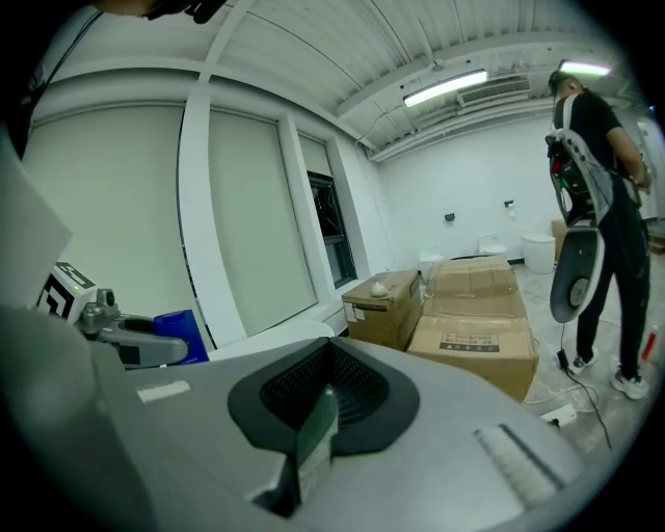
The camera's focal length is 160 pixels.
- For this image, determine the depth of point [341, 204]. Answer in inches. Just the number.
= 79.9
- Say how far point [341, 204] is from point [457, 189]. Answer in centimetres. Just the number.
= 200.7
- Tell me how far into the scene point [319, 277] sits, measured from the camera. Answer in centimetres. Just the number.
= 145.4
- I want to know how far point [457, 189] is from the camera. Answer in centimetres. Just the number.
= 204.6
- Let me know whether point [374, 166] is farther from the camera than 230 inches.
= no
